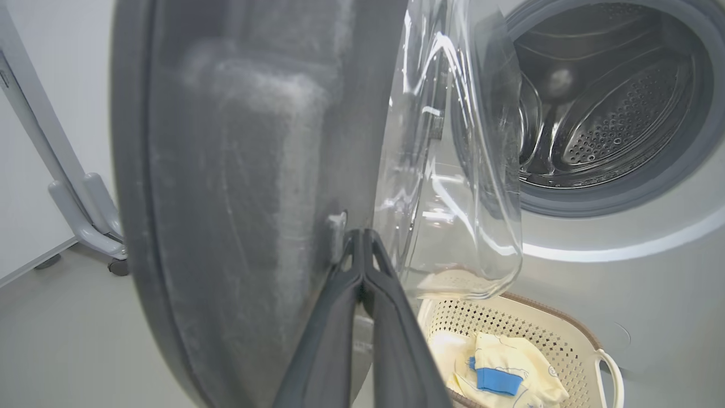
Input: Checking: how far is the spot at pixel (48,170) from my camera right now in mm? Tell me briefly.
Output: Approximately 471 mm.
Input: In this picture, how far from the camera is the spot at pixel (626,375) in mm? Tell me briefly.
Output: 516 mm.
Input: Please tell me the depth of the spot at pixel (569,234) as seen from the camera. (in mm) Answer in a sentence.
Output: Its depth is about 462 mm.
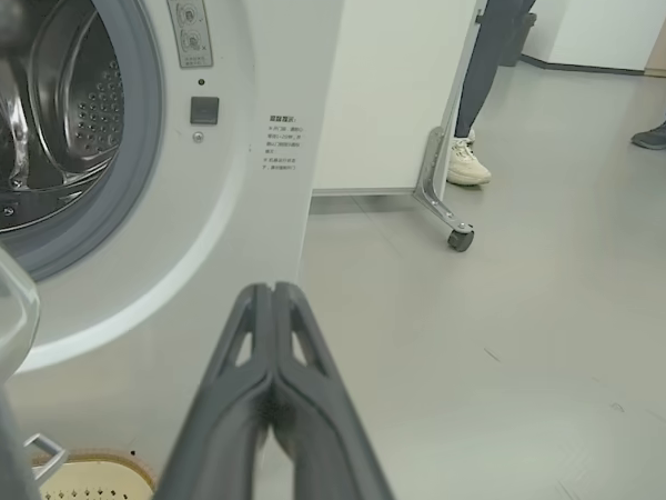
Input: Checking: how far is the spot at pixel (523,371) from my camera right now in mm? Tell me briefly.
Output: Approximately 939 mm.
Input: In this picture, how far from the camera is the spot at pixel (460,183) in mm? Tell me briefly.
Output: 1569 mm.
Input: Please tell me the depth of the spot at pixel (664,213) as seen from the camera. (in mm) Answer in a sentence.
Output: Its depth is about 1583 mm.
